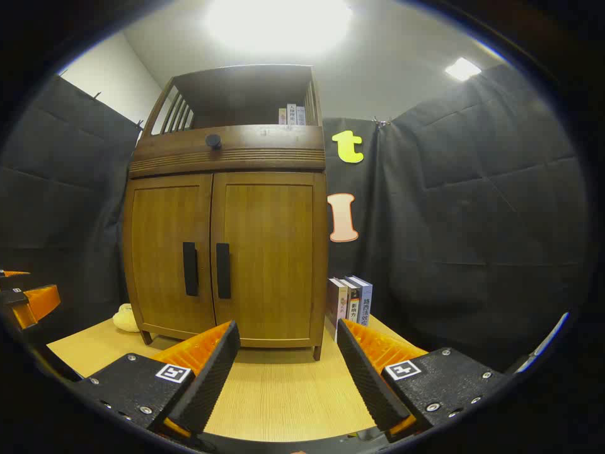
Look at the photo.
[request] What is the distance between the camera and the books @ (351, 300)?
[reply] 0.596 meters
[request] Could you work out the distance between point (334, 145) and point (142, 301)?
[reply] 1.357 meters
[request] Find the depth of point (281, 332).
[reply] 0.458 meters
